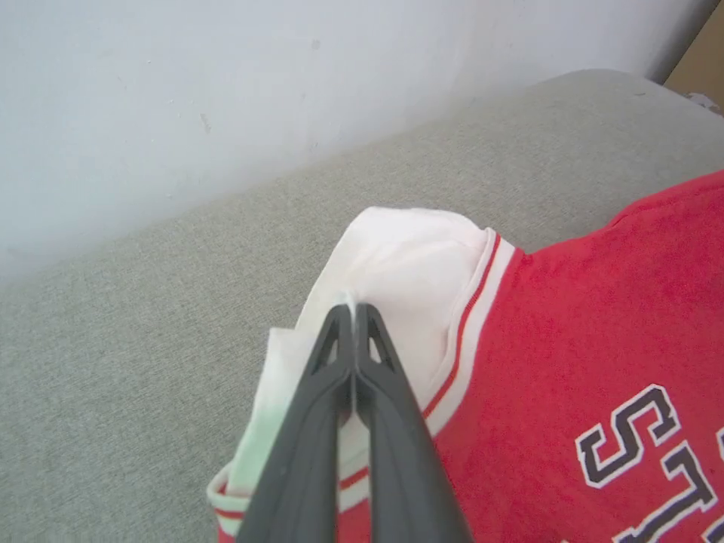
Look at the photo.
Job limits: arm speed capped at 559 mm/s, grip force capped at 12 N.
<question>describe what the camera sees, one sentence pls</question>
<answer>A gripper reaches toward a red and white garment with black lettering, lying on a gray surface next to a pale wall.</answer>
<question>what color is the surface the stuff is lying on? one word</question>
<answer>Gray</answer>
<question>Can you tell how far the pale wall at (112, 91) is from the camera? [metres] Just the number.</question>
<answer>0.295</answer>
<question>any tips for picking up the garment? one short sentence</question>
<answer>Pinch a raised fold of the fabric and lift slowly so it doesn't slip.</answer>
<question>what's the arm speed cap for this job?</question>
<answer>559 mm/s</answer>
<question>How far does the camera sit from the surface at (105, 271)? [metres] Just the number.</question>
<answer>0.254</answer>
<question>In this picture, how far from the camera is the surface at (493, 412)? [metres] Just the number.</question>
<answer>0.195</answer>
<question>The surface at (311, 183) or the surface at (161, 449): which one is nearer the camera?</question>
<answer>surface at (161, 449)</answer>
